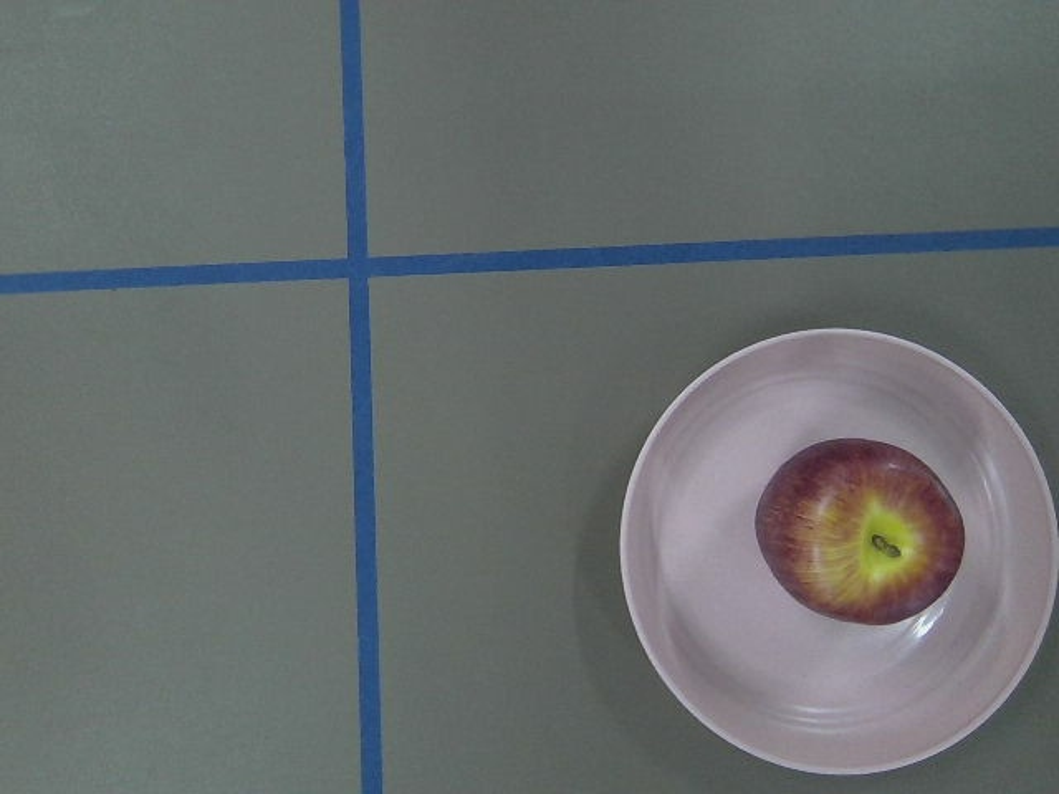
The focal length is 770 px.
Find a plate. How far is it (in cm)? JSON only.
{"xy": [695, 497], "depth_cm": 37.3}
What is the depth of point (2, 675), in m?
0.376
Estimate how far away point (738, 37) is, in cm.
39.5
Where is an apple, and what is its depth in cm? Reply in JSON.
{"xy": [859, 531], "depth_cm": 30.7}
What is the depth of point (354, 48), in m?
0.396
